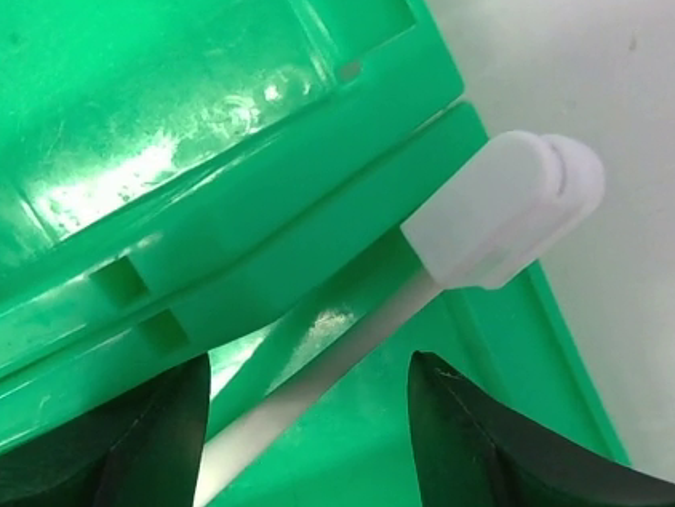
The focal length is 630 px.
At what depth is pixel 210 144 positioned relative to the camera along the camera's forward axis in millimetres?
171

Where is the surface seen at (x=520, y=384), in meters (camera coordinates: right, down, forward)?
(0.040, 0.029, 0.139)

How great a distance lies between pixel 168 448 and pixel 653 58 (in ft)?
0.447

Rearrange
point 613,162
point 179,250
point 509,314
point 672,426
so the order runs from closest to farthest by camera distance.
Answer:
point 179,250
point 509,314
point 613,162
point 672,426

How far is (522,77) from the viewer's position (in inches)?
6.02

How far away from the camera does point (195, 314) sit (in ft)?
0.335

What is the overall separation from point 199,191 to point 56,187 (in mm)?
97

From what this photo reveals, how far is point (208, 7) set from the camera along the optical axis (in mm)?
160

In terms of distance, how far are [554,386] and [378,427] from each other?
2.36 inches

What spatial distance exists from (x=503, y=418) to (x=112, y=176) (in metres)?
0.127

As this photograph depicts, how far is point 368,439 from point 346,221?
0.096 meters

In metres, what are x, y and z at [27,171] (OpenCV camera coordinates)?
(-0.088, -0.023, 0.177)

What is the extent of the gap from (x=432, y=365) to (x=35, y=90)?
12.8 centimetres

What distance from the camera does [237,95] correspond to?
0.544 ft

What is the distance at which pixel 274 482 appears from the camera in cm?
19.6

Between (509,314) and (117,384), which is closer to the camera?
(117,384)

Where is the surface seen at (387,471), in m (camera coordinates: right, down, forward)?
(0.015, 0.067, 0.190)

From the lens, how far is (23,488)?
0.214 ft

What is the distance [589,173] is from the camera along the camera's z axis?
0.346 ft

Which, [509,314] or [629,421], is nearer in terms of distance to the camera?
[509,314]

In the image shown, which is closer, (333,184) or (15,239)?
(333,184)

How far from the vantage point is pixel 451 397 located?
10.8 cm

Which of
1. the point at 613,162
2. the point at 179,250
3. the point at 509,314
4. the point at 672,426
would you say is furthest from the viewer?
the point at 672,426
